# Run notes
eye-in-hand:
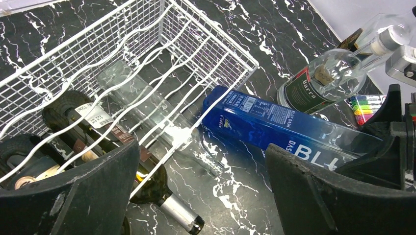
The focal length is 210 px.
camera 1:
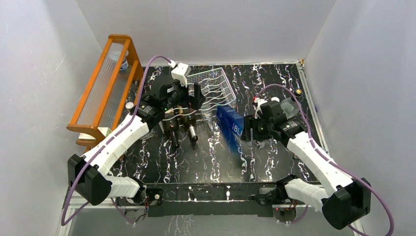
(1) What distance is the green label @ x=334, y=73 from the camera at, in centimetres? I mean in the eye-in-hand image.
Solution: 34.9
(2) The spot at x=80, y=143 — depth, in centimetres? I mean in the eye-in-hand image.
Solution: 29.6
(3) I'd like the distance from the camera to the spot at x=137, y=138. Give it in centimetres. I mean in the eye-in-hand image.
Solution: 38.9
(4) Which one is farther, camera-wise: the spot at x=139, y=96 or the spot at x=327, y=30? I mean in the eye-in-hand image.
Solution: spot at x=327, y=30
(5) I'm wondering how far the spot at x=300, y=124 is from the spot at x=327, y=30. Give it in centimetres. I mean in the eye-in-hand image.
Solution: 43.6
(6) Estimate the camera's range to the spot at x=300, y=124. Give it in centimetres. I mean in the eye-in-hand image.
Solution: 31.7
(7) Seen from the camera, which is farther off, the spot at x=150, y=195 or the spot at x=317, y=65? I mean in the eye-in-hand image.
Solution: spot at x=317, y=65
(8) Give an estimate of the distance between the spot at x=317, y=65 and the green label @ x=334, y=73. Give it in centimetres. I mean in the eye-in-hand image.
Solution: 3.3
